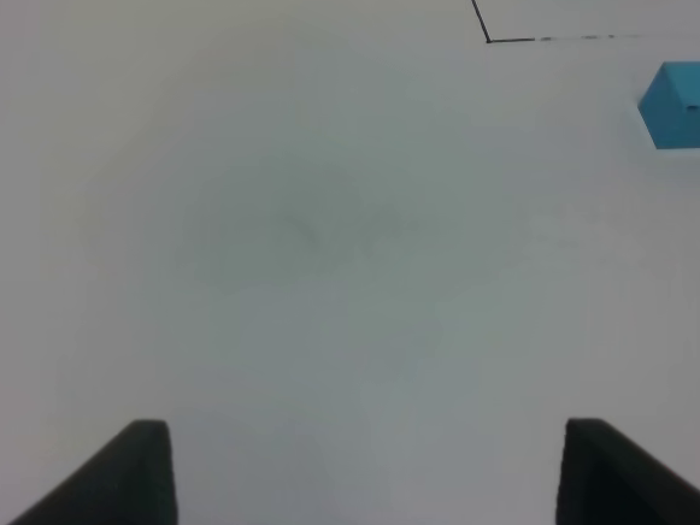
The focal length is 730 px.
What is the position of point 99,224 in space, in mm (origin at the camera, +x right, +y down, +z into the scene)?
(-143, -22, 421)

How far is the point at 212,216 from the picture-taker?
42.9cm

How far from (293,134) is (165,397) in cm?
18.9

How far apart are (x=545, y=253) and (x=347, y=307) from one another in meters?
0.122

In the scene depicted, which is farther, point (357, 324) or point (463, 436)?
point (357, 324)

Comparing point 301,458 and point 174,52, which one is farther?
point 174,52

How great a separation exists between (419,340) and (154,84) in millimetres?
247

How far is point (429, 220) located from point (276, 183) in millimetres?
95

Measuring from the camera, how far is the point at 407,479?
13.82 inches

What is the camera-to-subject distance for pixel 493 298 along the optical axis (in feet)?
1.342

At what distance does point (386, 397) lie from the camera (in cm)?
37.3

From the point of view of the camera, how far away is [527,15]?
0.543m

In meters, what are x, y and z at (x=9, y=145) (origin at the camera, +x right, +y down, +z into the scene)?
(-0.208, -0.072, 0.449)

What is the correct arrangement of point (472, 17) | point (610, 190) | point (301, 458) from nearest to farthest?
point (301, 458) < point (610, 190) < point (472, 17)

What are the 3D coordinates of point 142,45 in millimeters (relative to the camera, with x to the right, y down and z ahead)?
(-142, -149, 503)

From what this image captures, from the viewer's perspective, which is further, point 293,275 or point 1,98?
point 1,98

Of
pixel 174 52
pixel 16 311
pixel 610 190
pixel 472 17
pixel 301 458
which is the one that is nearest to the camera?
pixel 301 458

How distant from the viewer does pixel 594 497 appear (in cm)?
11.4

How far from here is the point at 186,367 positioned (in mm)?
376

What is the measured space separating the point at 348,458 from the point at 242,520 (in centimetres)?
5.7

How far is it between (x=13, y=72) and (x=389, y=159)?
0.253 meters

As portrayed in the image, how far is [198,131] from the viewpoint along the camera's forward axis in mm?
464

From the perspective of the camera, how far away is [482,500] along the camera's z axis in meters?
0.348
